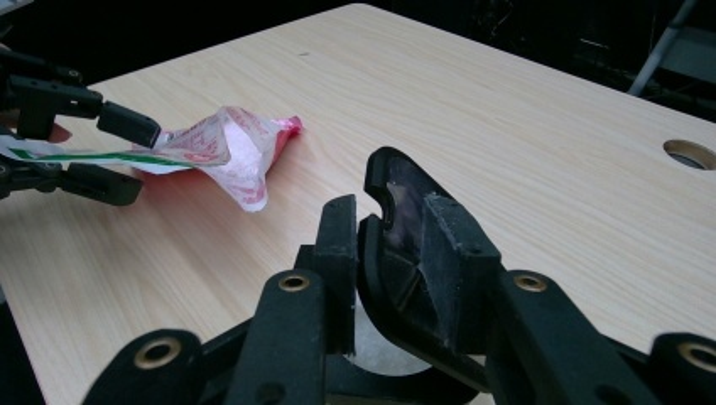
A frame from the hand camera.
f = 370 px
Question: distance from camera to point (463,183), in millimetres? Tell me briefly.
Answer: In this image, the depth of point (463,183) is roughly 327mm.

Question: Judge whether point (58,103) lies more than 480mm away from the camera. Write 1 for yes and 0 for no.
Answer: 0

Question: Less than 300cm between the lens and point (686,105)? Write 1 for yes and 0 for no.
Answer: 1

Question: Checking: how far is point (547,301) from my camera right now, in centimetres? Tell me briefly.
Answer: The z-distance from the camera to point (547,301) is 6.5cm.

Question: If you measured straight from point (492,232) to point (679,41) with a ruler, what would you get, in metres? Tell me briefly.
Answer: The straight-line distance between point (492,232) and point (679,41) is 1.530m.

